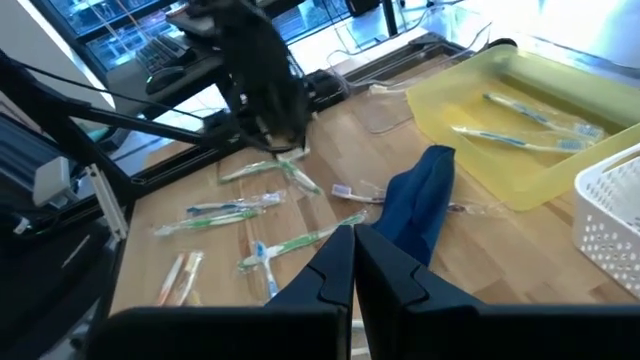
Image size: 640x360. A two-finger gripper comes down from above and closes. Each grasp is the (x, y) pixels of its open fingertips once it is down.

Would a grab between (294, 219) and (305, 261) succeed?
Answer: No

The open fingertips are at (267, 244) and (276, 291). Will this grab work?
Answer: Yes

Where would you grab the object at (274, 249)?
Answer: [[248, 270], [281, 251]]

